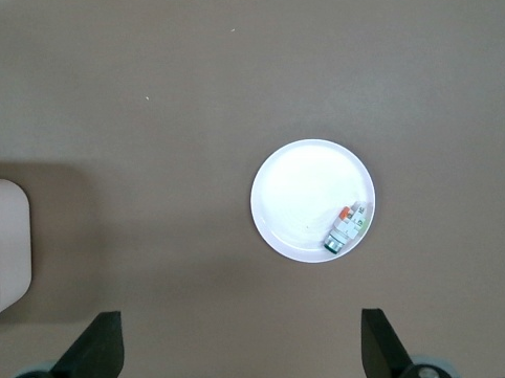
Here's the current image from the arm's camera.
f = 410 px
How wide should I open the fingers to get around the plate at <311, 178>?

7.3 inches.

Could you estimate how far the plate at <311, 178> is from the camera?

24.3 inches.

